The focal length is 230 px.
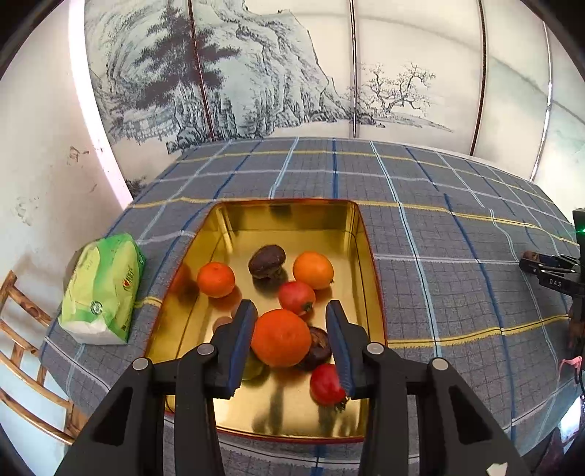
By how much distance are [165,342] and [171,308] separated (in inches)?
1.29

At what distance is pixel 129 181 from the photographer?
80.1 centimetres

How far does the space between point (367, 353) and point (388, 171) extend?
43.0 centimetres

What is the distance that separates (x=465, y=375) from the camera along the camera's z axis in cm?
13.8

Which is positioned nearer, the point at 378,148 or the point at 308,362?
the point at 308,362

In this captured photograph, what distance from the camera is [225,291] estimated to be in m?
0.212

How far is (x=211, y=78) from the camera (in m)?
0.540

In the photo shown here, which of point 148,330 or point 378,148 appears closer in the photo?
point 148,330

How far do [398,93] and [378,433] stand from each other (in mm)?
832

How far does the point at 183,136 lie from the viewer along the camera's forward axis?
68.3 centimetres

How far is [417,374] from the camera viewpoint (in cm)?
6.3

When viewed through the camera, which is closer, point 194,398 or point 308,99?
point 194,398

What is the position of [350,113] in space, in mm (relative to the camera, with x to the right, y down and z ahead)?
(198, -455, 639)

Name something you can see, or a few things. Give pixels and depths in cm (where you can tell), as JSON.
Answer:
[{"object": "wooden chair", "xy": [21, 351]}, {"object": "gold tin tray", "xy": [362, 234], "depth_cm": 22.1}, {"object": "green tissue pack", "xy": [102, 289], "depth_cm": 17.7}, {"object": "large orange", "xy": [281, 337]}]

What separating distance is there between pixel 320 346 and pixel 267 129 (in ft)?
2.369

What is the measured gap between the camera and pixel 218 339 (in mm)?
81

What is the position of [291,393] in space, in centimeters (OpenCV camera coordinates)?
(0.1, 11.7, 15.6)

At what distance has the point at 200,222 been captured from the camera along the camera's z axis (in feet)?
1.002
